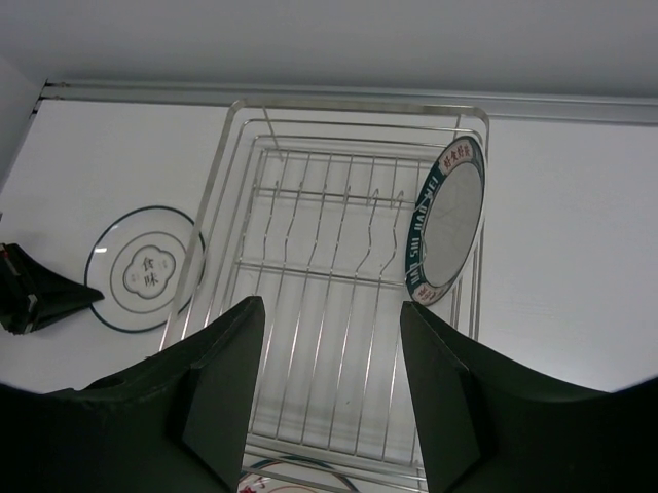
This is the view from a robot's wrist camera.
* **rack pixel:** (354, 107)
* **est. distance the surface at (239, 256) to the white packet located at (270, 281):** Not found
